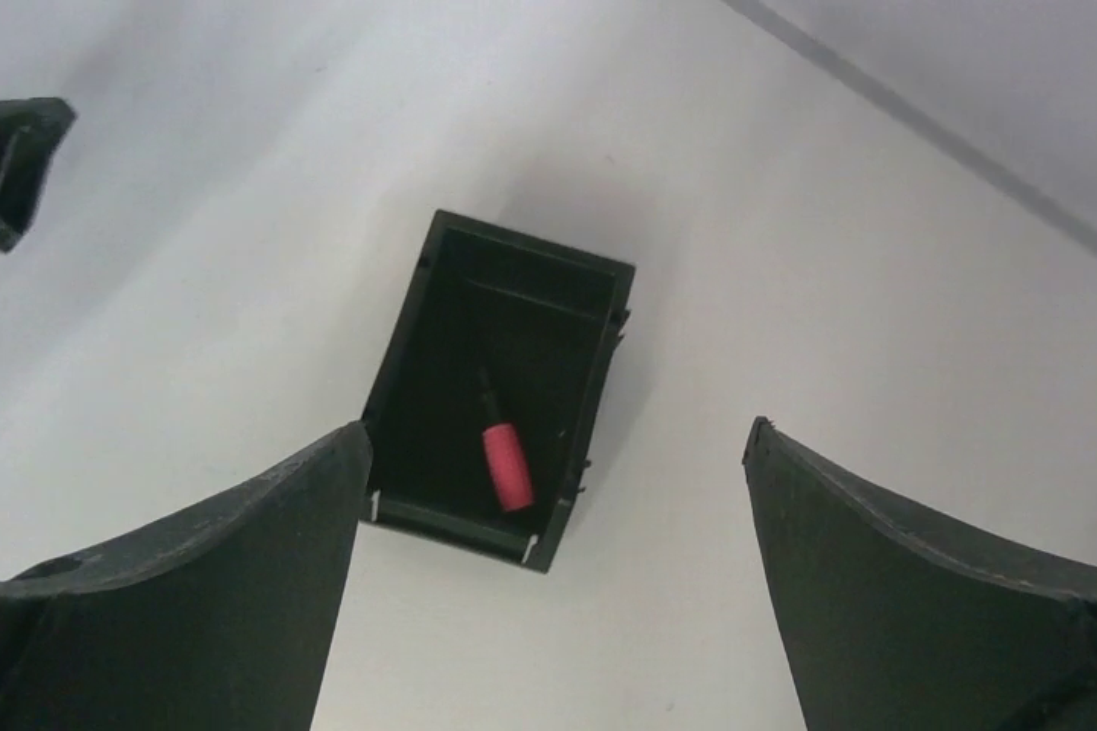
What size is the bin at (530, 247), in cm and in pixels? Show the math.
Real span ~ 18.1 cm
Edges: (446, 542), (534, 236)
Apparent span = sqrt((534 - 446)**2 + (542 - 236)**2) = 318 px
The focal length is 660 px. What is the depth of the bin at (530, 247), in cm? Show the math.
Distance from the camera = focal length * real span / apparent span = 660 * 18.1 / 318 = 37.6 cm
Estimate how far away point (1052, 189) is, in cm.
49.1
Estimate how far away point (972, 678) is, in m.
0.068
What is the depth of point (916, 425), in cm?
44.3
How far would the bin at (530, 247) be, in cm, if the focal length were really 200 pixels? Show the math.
Distance from the camera = focal length * real span / apparent span = 200 * 18.1 / 318 = 11.4 cm
